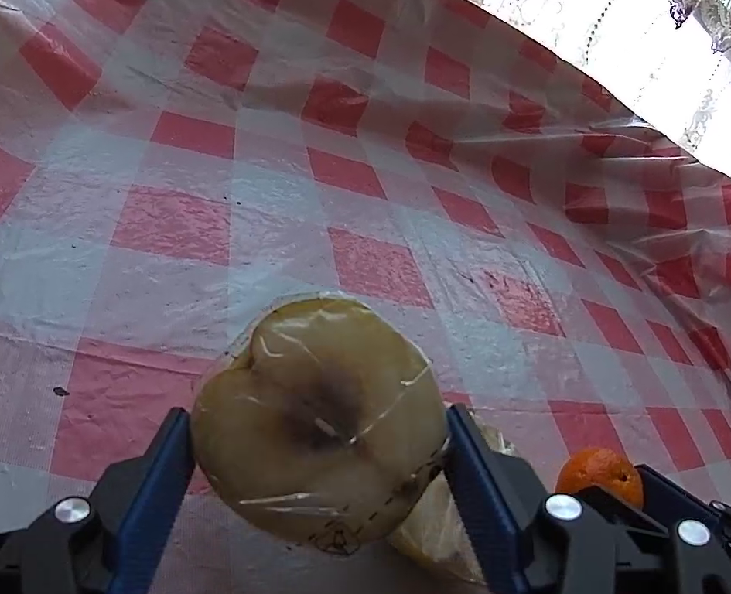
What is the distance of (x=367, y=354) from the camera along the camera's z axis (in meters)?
0.109

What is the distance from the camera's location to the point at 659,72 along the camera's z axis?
0.637 m

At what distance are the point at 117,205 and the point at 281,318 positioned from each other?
15.1cm

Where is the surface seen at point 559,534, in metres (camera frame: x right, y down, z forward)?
(0.034, 0.041, 0.070)

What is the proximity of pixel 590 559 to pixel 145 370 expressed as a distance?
14.7cm

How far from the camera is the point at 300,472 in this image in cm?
9.5

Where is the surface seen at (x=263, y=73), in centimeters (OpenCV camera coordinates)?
(-8.5, -19.4, 37.3)

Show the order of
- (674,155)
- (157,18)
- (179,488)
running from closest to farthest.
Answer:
(179,488), (157,18), (674,155)

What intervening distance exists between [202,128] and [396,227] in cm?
15.2

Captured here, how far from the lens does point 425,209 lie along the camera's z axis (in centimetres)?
35.5

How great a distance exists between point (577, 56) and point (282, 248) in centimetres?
61.6

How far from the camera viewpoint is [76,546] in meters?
0.061

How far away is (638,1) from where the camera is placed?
54.4 cm

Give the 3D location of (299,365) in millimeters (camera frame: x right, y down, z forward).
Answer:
(-14, 15, 103)

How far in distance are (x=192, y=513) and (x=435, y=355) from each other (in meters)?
0.140

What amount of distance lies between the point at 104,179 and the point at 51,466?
162 mm

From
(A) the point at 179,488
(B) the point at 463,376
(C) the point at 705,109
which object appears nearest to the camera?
(A) the point at 179,488

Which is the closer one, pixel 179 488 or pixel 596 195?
pixel 179 488

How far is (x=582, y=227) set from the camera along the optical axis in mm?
534

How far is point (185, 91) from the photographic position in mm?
324

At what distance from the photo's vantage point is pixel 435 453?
10.6cm

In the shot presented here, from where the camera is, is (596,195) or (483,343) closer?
(483,343)

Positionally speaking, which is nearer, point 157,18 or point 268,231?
point 268,231
